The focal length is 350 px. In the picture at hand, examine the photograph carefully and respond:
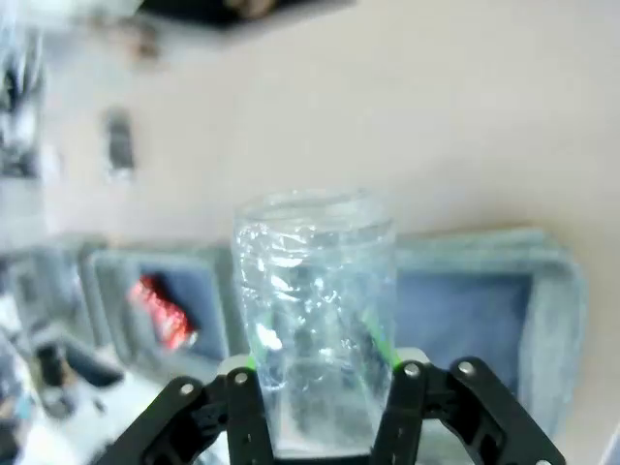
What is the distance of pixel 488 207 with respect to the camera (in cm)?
30.7

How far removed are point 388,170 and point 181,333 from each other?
0.36m

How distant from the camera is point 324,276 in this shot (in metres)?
0.12

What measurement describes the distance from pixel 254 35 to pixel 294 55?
71 mm

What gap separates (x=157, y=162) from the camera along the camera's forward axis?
509mm

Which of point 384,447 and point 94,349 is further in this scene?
point 94,349

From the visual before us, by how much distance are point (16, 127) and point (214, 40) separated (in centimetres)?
137.2

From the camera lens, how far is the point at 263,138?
41.0 centimetres

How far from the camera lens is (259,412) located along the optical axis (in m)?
0.09

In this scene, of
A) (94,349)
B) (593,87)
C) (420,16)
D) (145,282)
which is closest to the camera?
(593,87)

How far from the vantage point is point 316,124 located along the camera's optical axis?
37.6 centimetres

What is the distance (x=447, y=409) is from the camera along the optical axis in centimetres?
9.8

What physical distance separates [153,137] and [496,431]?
0.56 m

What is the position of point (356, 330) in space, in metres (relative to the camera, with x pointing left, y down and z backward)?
(-0.016, 0.030, -0.114)

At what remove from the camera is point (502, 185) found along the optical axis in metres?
0.30

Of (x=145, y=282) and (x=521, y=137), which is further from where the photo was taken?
(x=145, y=282)

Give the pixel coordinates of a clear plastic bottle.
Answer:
(316,292)

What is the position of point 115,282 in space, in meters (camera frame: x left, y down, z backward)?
(0.329, 0.069, -0.547)
